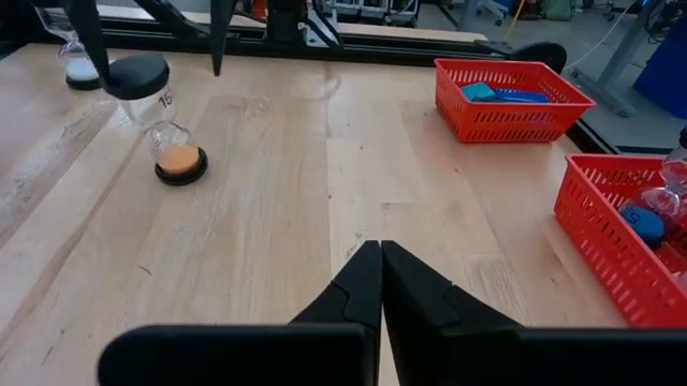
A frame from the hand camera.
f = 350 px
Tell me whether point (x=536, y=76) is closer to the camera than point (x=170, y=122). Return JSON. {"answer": false}
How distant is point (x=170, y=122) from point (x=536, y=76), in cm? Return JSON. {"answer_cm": 43.3}
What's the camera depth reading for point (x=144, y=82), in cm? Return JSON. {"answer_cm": 24.2}
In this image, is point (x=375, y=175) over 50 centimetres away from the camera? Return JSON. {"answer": false}
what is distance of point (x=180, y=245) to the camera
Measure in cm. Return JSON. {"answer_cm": 26.2}
